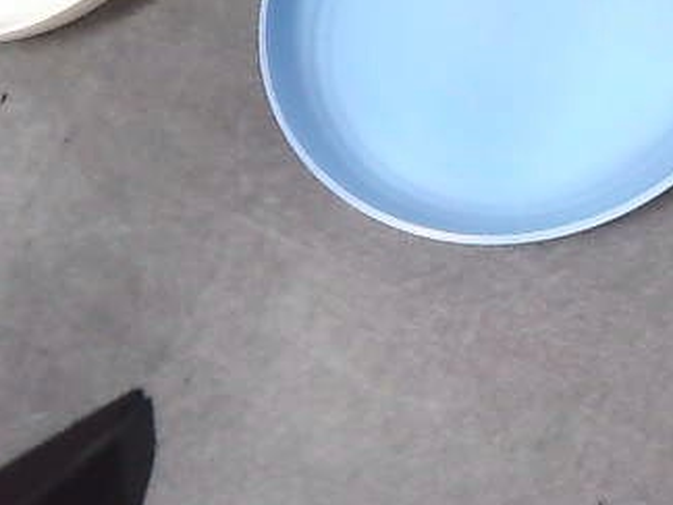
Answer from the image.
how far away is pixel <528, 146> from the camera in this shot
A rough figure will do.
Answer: 35cm.
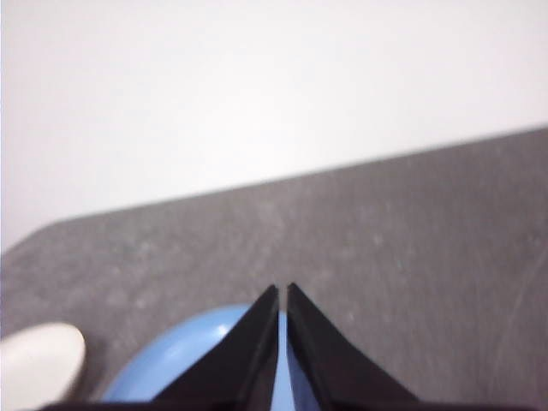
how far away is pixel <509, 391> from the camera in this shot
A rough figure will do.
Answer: 28cm.
